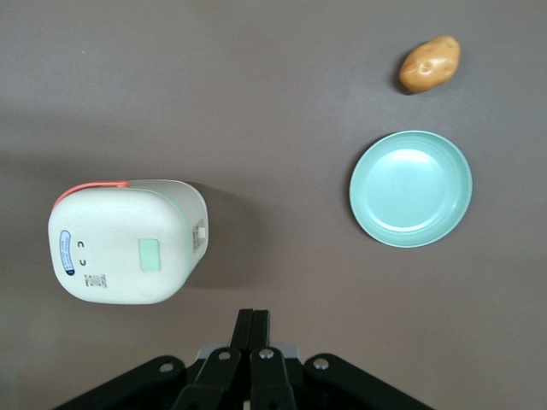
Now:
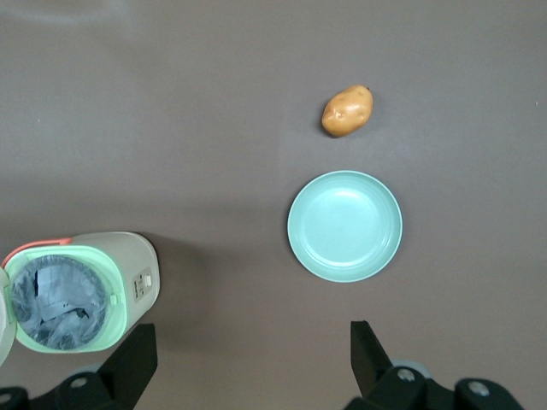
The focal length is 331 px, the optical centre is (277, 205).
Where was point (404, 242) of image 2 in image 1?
[467, 211]
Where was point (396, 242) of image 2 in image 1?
[460, 210]
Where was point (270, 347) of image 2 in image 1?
[316, 308]
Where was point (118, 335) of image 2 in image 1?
[175, 288]
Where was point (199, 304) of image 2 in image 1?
[246, 261]
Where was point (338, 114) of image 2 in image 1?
[423, 67]
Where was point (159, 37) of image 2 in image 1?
out of view
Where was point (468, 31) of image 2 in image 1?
out of view
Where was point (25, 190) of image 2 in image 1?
[66, 129]
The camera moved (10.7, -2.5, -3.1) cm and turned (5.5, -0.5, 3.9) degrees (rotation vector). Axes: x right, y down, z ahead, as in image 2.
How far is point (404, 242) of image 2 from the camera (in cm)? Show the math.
In image 1: (467, 211)
Lens distortion: small
Corrected for the turn = (467, 211) rotated by (-5.5, 0.5, -3.9) degrees = (473, 230)
Shift in x = 473 - 404 = 69 px
Pixels from centre = 473 - 277 = 196 px
Depth = (focal length * move right - pixels from centre * move ahead) / shift = (331 * 10.7 - 196 * (-3.1)) / 69 = (3541.7 - (-607.6)) / 69 = 4149.3 / 69 = 60.1 cm
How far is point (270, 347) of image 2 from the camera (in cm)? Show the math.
In image 1: (316, 308)
Lens distortion: small
Corrected for the turn = (316, 308) rotated by (-5.5, 0.5, -3.9) degrees = (329, 341)
Shift in x = 329 - 270 = 59 px
Pixels from centre = 329 - 277 = 52 px
Depth = (focal length * move right - pixels from centre * move ahead) / shift = (331 * 10.7 - 52 * (-3.1)) / 59 = (3541.7 - (-161.2)) / 59 = 3702.9 / 59 = 62.8 cm
